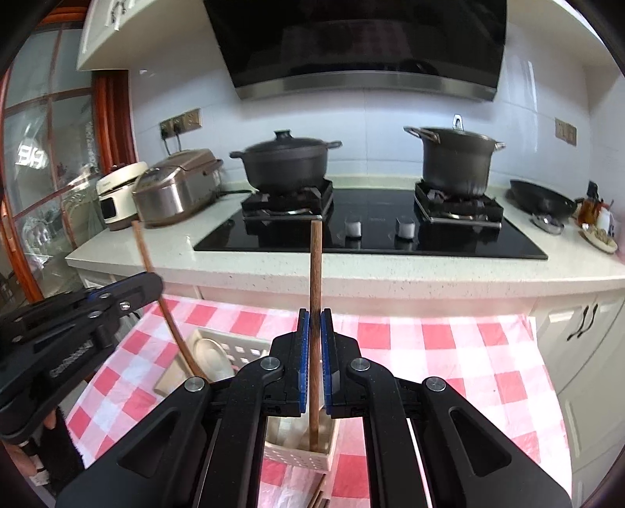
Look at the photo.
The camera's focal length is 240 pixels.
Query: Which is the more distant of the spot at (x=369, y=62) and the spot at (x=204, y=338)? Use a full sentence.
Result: Of the spot at (x=369, y=62) and the spot at (x=204, y=338), the one with the larger depth is the spot at (x=369, y=62).
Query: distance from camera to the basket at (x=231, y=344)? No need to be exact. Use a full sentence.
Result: The camera's distance to the basket at (x=231, y=344) comes out to 21 cm.
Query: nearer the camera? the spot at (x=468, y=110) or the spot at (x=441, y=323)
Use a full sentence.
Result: When the spot at (x=468, y=110) and the spot at (x=441, y=323) are compared by distance to the camera, the closer is the spot at (x=441, y=323).
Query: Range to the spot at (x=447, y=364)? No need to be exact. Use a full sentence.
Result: In this image, the depth of the spot at (x=447, y=364) is roughly 30 cm.
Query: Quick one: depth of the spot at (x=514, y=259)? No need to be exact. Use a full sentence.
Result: The spot at (x=514, y=259) sits 36 cm from the camera.
